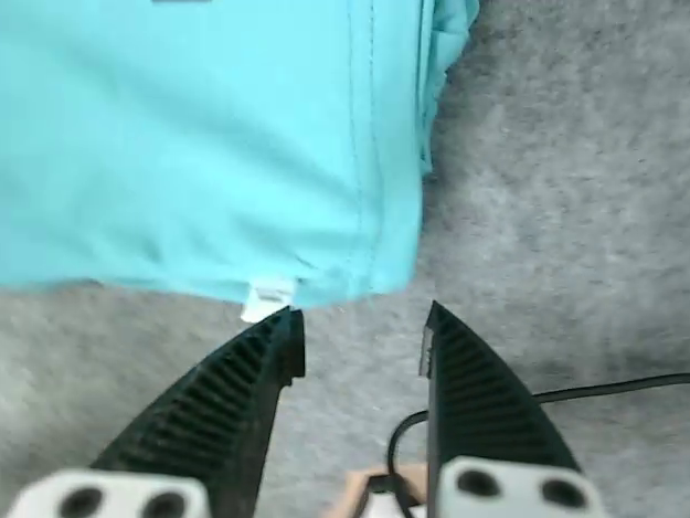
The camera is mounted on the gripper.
<question>Which has more distance from the camera: the surface at (x=22, y=475) or the surface at (x=471, y=391)?</question>
<answer>The surface at (x=22, y=475) is deeper.</answer>
<question>How far is the surface at (x=373, y=391) from me, looking through this camera? [cm]</question>
<answer>Somewhere near 20.3 cm.</answer>
<question>Identify the one closer to the camera: the surface at (x=636, y=73) or the surface at (x=615, y=338).</question>
<answer>That would be the surface at (x=636, y=73).</answer>
<question>Measure the straight-line distance from the surface at (x=511, y=298) to the surface at (x=636, y=73). [cm]</question>
<answer>Just about 8.0 cm.</answer>
